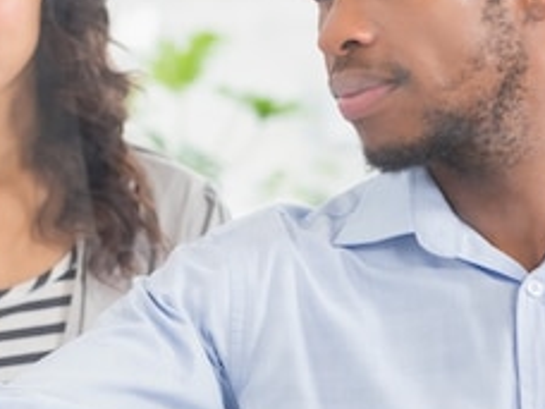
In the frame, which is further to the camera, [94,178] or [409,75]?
[94,178]

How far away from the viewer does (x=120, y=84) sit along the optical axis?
1680 millimetres

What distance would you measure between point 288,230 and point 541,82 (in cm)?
18

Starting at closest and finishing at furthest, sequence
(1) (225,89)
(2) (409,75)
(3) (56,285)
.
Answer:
1. (2) (409,75)
2. (3) (56,285)
3. (1) (225,89)

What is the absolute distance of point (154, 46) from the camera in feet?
13.2

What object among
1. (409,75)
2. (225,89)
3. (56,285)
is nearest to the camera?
(409,75)

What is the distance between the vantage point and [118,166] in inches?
61.7

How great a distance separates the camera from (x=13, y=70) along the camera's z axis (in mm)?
1546

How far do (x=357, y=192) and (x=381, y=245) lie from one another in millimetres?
43

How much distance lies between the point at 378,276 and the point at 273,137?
3043 mm

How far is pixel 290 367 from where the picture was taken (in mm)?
1125

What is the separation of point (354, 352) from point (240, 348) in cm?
7

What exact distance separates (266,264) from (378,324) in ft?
0.25

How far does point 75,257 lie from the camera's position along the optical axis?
4.93 feet

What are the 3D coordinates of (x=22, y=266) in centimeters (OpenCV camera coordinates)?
(-20, 5, 149)

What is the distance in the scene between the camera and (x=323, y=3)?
1151 millimetres

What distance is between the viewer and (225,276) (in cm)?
113

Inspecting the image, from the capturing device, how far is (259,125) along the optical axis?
4.10m

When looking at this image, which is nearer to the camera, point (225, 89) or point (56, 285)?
point (56, 285)

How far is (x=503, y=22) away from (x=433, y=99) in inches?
2.9

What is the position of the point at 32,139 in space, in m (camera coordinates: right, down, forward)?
(-0.20, -0.05, 1.59)

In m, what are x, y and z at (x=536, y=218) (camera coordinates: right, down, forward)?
(0.16, 0.01, 1.18)

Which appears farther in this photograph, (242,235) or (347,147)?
(347,147)
